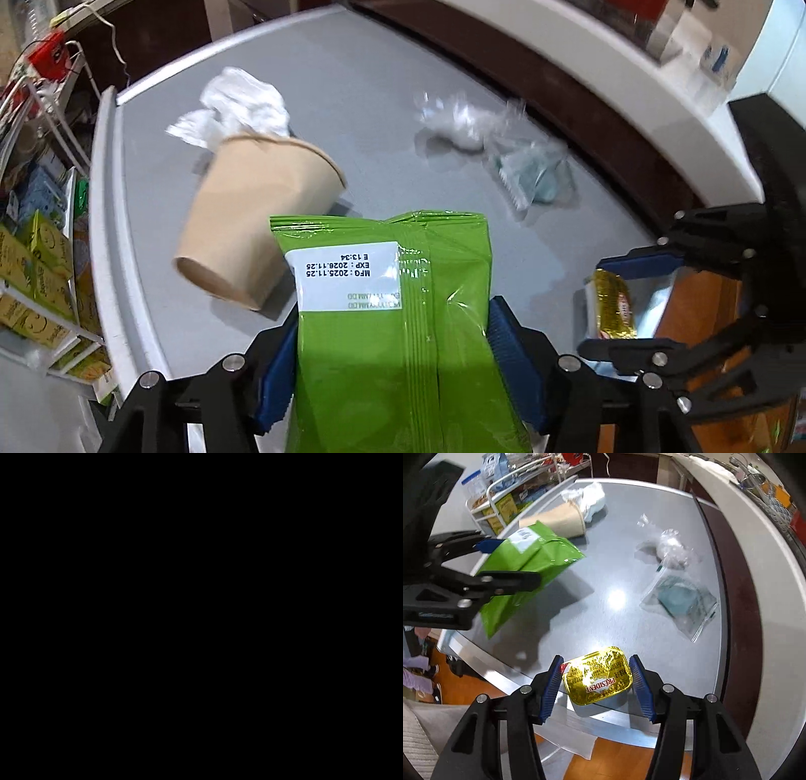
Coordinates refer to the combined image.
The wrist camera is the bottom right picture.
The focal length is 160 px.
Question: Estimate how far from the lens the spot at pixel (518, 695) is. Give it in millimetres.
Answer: The spot at pixel (518, 695) sits about 67 mm away.

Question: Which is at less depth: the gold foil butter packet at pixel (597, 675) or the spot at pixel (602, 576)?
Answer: The gold foil butter packet at pixel (597, 675) sits closer.

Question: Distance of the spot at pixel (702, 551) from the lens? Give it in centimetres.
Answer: Roughly 18.4 cm.

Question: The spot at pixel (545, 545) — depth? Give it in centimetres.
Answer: About 12.4 cm from the camera.

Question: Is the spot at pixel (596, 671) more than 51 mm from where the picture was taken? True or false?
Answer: true

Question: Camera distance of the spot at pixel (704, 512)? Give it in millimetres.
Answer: The camera is 216 mm from the spot at pixel (704, 512).

